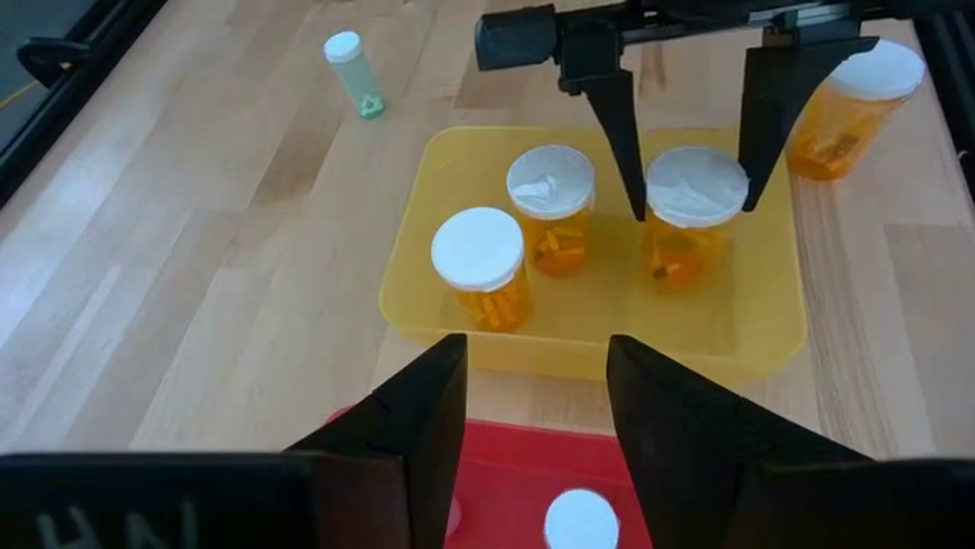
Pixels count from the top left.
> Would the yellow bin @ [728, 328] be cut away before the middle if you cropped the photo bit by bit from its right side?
yes
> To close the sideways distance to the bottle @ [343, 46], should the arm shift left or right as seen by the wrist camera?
left
